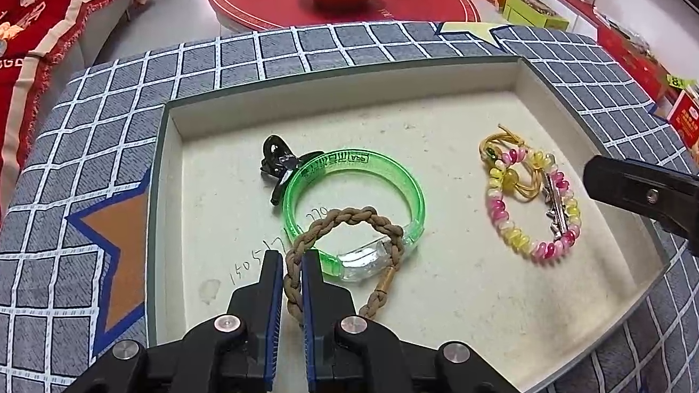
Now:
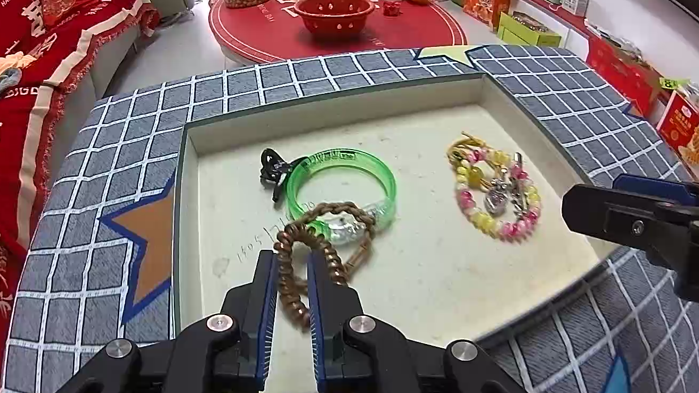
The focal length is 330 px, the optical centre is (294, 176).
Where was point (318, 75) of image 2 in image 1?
[328, 46]
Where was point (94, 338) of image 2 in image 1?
[64, 367]
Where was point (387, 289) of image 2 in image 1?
[419, 321]
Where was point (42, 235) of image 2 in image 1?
[7, 236]
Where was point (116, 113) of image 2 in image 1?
[93, 87]
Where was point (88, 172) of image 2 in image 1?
[58, 158]
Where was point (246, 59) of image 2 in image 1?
[244, 27]
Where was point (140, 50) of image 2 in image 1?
[132, 18]
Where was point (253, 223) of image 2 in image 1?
[251, 233]
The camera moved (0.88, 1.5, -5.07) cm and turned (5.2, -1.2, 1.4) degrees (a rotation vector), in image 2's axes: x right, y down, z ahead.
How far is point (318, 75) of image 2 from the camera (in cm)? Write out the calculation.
Match in image 1: (328, 46)
Lens distortion: too large to triangulate
Depth ≈ 36.2 cm
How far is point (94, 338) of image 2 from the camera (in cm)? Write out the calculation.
Match in image 1: (64, 367)
Lens distortion: too large to triangulate
Depth ≈ 17.3 cm
